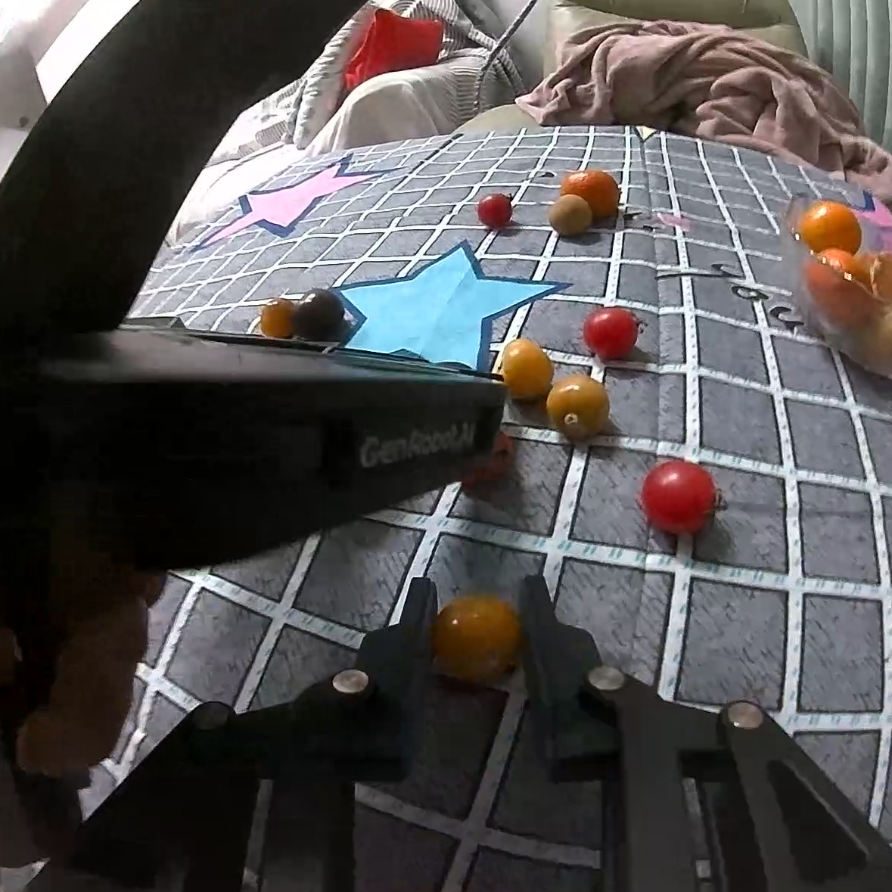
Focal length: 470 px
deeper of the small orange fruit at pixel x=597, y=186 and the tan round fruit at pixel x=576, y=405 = The small orange fruit.
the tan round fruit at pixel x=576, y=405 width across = 0.9 inches.
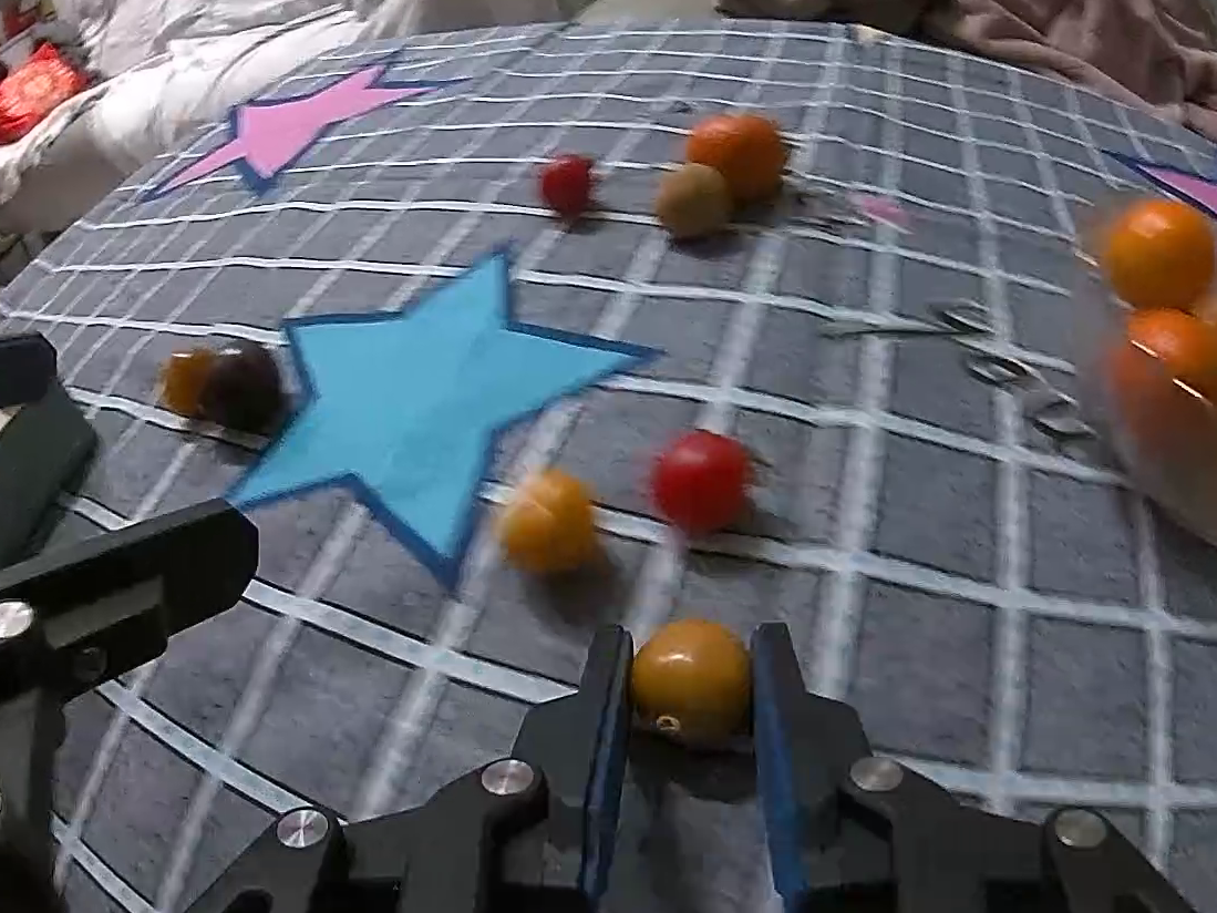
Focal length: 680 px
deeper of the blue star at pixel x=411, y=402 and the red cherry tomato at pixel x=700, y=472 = The blue star.
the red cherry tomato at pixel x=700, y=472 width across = 0.8 inches.
